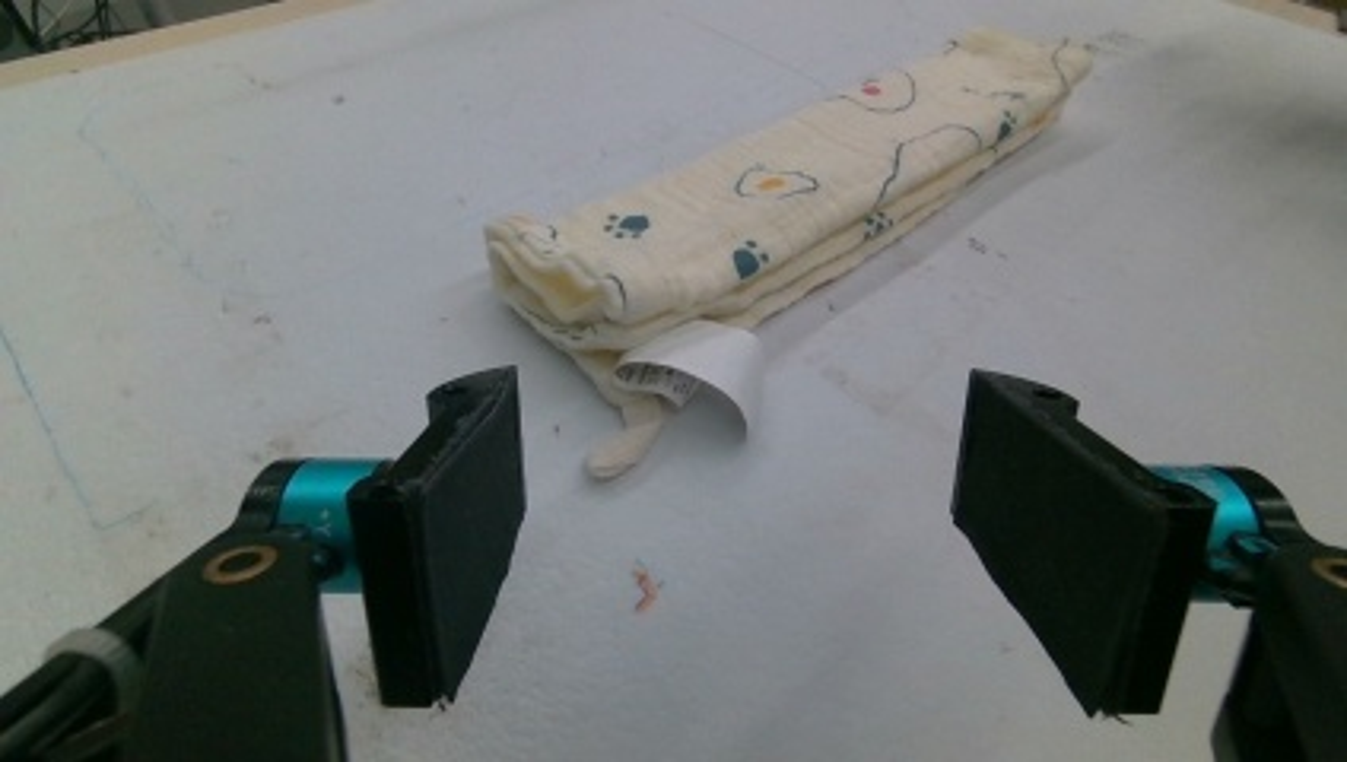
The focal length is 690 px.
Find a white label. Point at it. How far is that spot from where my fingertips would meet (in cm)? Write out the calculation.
Where the fingertips would meet: pixel (732, 426), depth ≈ 11.4 cm
White label: pixel (700, 369), depth ≈ 18.9 cm
Ahead = object depth - fingertip depth = 18.9 - 11.4 = 7.5 cm
Right of the fingertips ≈ -0.2 cm
Down from the fingertips ≈ -1.1 cm
Total distance = √(ahead² + right² + down²) = √(7.5² + (-0.2)² + (-1.1)²) = 7.6 cm
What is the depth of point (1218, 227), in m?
0.289
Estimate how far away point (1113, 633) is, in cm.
7.2
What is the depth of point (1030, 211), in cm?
28.7
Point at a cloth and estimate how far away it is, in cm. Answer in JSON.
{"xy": [795, 198], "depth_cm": 23.4}
